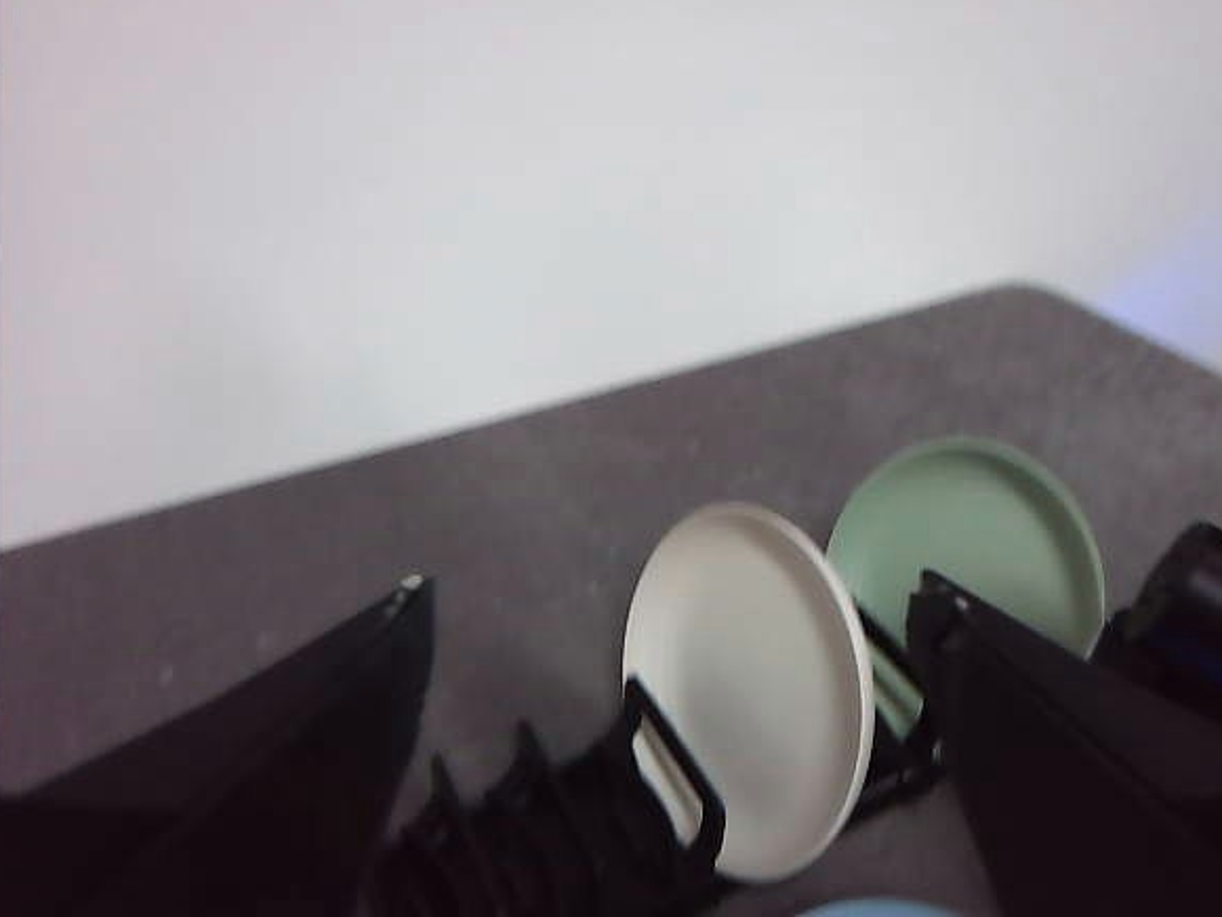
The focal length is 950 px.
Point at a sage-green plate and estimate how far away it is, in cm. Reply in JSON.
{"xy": [970, 549], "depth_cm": 63.1}
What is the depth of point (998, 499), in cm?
62.2
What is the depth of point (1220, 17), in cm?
121.8
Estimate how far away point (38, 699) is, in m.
0.648
